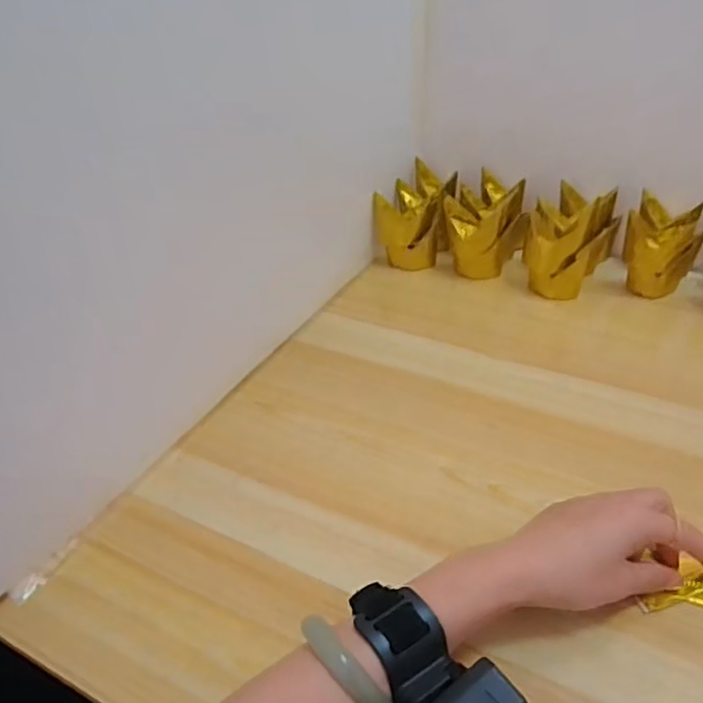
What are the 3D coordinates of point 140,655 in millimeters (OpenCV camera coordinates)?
(-128, 181, 356)

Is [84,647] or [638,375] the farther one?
[638,375]

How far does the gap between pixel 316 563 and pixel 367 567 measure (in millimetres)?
33

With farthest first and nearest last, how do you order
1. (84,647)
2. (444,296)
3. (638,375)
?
(444,296) > (638,375) > (84,647)

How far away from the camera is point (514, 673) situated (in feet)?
1.040

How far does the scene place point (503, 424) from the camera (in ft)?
1.607

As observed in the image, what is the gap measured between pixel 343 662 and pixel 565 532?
136 mm

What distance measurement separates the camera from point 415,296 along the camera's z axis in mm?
668

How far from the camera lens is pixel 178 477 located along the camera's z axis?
0.482m

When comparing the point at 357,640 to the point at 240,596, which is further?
the point at 240,596

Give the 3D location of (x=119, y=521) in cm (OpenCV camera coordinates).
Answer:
(-16.4, 12.2, 44.3)

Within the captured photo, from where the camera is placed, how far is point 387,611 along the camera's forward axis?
0.295 meters

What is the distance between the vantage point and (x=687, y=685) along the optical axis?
1.002 ft

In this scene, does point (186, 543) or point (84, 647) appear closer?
point (84, 647)

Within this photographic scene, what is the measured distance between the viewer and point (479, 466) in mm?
454

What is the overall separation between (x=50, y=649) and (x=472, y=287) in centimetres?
49.9

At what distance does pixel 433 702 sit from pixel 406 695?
0.013 meters

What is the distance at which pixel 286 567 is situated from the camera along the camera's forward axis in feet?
1.316

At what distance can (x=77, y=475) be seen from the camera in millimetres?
498

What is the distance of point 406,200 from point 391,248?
5.6cm

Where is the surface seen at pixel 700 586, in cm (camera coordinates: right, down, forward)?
(20.6, 13.8, 35.2)

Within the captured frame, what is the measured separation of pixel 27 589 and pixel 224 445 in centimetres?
17.1

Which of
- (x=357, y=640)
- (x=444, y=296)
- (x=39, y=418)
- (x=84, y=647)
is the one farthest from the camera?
(x=444, y=296)
